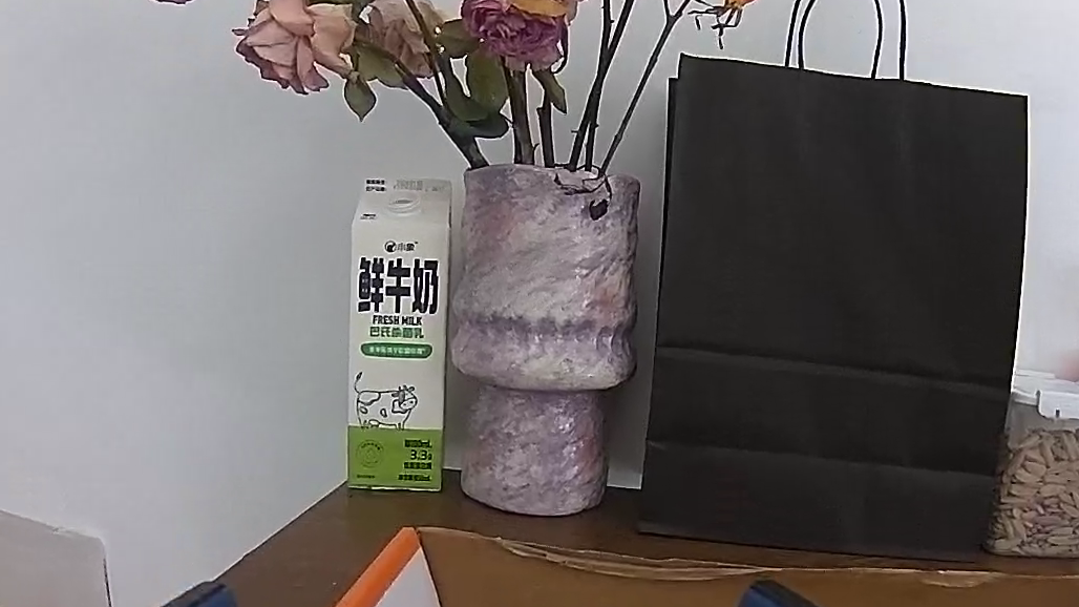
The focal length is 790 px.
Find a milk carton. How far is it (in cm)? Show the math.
Position in the image: (399, 234)
Edges: (395, 488), (402, 180)
Size in pixels = √((402 − 395)² + (488 − 180)²) = 308 px
Actual size ≈ 23.4 cm
Depth = focal length × actual size ÷ size in pixels = 790 × 23.4 ÷ 308 = 60.0 cm
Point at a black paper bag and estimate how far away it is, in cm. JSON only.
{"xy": [842, 221], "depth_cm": 47.8}
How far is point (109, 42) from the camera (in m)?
0.694
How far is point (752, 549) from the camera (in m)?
0.514
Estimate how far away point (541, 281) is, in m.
0.514
